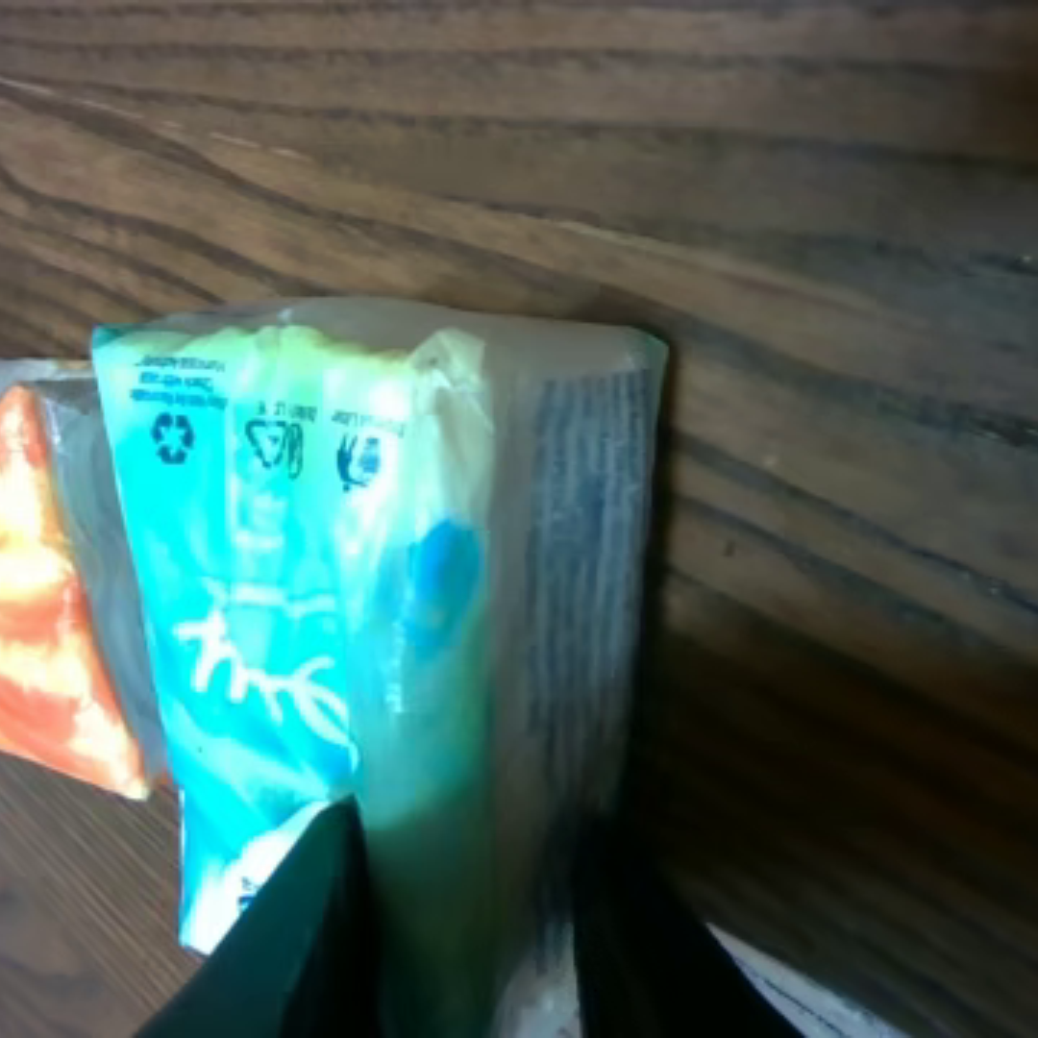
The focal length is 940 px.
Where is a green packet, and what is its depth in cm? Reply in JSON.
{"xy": [382, 451], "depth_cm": 7.0}
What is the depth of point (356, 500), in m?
0.072
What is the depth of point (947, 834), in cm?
7.9
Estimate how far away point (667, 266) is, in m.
0.083
